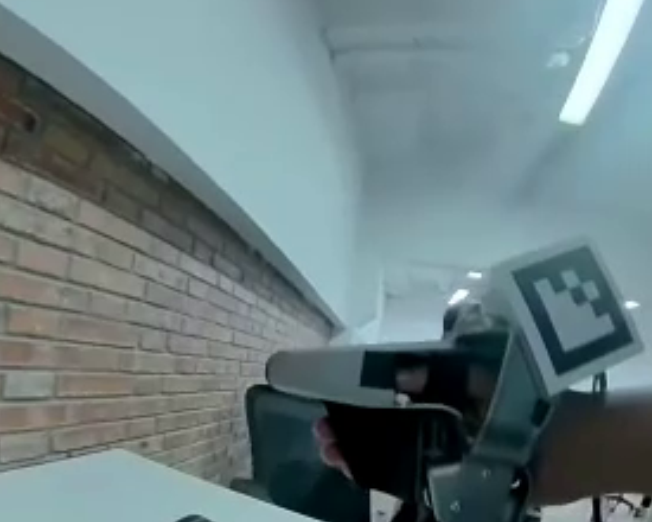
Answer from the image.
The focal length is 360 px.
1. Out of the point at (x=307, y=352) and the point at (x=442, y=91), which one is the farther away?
The point at (x=442, y=91) is further.
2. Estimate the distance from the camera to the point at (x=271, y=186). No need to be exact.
I'd say 121cm.
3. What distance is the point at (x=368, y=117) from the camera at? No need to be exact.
306cm, roughly.
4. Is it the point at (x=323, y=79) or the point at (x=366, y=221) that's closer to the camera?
The nearer one is the point at (x=323, y=79).
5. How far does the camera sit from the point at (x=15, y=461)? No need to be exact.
The point at (x=15, y=461) sits about 38cm away.
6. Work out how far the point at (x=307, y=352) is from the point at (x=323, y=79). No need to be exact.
Around 200cm.
